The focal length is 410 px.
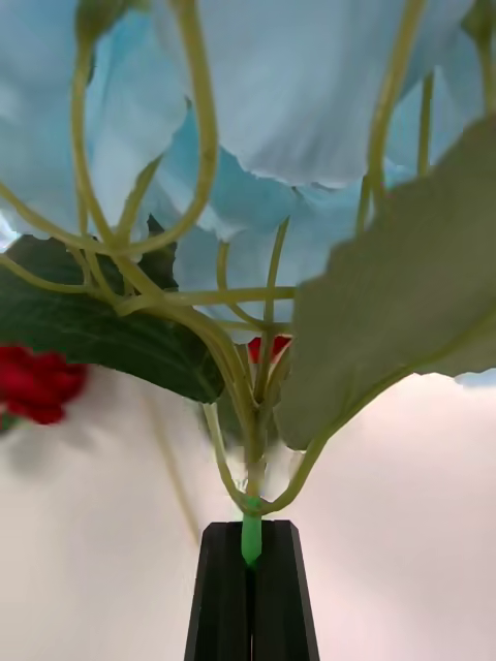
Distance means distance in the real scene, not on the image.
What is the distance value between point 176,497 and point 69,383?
0.12 meters

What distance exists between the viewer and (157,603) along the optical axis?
28.5cm

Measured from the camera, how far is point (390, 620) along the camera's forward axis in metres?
0.23

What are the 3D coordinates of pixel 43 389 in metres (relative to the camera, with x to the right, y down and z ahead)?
(-0.141, 0.041, 0.286)

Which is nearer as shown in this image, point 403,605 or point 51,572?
point 403,605

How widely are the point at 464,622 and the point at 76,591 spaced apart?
0.882 feet

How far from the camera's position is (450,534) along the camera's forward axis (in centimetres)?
22.5

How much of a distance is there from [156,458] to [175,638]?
12.1cm

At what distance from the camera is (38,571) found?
327 mm

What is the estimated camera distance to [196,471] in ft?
0.95

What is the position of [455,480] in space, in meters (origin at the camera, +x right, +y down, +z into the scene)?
(0.121, 0.085, 0.228)

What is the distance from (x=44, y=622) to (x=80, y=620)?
3.6 centimetres

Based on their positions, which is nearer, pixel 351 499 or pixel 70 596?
pixel 351 499

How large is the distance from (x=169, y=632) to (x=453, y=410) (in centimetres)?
24.1

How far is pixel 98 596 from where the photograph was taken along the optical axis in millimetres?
303

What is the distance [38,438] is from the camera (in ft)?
1.14

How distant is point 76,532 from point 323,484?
0.667 feet

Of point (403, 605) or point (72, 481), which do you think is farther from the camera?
point (72, 481)

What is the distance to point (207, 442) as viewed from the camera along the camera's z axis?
28.9 centimetres

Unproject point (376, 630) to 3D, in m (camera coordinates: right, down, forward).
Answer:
(0.077, 0.173, 0.232)

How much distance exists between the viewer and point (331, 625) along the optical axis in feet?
0.79
